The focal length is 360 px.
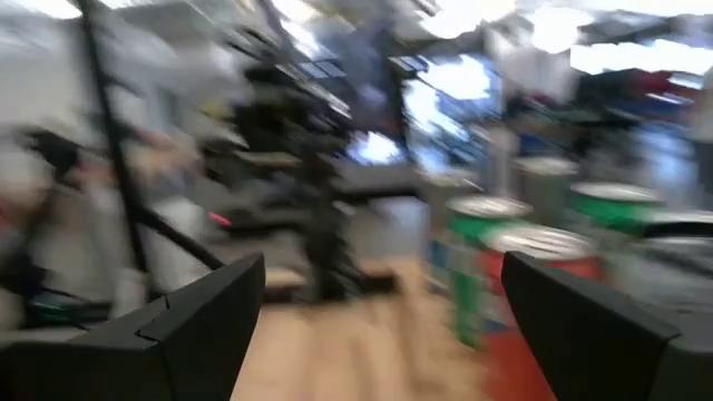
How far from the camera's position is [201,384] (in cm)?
7.2

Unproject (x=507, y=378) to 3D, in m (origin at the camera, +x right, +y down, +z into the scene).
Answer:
(0.092, 0.105, 0.217)

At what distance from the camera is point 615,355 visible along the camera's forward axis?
6.7 cm

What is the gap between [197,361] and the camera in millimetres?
71

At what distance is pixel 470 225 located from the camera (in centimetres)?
29.4

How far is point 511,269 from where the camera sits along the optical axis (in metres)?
0.102

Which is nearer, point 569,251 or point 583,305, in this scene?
point 583,305

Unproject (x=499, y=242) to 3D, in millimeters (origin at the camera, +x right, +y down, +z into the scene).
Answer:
(94, 25, 235)

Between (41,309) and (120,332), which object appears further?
(41,309)

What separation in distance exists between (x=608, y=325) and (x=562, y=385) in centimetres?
2.3

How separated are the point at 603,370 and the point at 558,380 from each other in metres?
0.016

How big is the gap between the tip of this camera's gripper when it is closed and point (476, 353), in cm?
26.3

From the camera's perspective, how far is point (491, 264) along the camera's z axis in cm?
22.8

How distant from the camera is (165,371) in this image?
0.200 feet

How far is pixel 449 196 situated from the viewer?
0.376 meters

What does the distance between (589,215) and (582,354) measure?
0.289 metres

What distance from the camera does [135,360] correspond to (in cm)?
5.4

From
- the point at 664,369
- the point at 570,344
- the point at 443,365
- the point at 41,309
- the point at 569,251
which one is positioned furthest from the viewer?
the point at 41,309

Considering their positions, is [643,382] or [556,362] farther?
[556,362]

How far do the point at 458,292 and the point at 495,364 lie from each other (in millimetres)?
90

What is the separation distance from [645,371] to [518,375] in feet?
0.563

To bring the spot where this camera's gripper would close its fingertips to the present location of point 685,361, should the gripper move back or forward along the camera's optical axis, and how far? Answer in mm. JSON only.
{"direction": "back", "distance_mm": 55}

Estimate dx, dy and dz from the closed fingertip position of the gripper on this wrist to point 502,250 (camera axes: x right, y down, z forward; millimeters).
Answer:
(81, 11, 115)

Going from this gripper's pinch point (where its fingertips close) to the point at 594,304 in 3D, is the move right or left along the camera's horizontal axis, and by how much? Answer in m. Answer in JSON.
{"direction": "right", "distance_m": 0.037}

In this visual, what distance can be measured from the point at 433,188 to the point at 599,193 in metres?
0.148

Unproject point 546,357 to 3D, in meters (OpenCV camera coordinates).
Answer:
(0.046, 0.037, 0.087)

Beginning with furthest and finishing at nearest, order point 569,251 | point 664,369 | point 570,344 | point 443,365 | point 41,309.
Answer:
point 41,309, point 443,365, point 569,251, point 570,344, point 664,369
